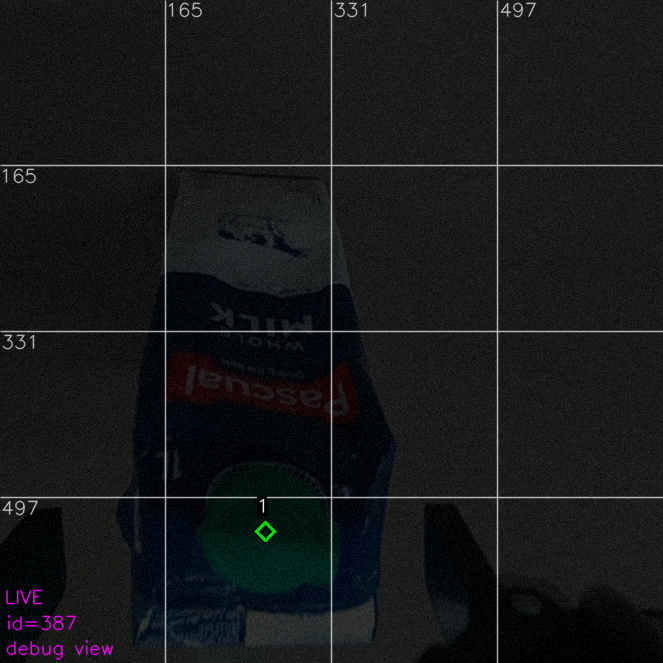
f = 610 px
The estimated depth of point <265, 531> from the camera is 142 mm.
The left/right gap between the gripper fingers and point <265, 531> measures 6 mm to the right.
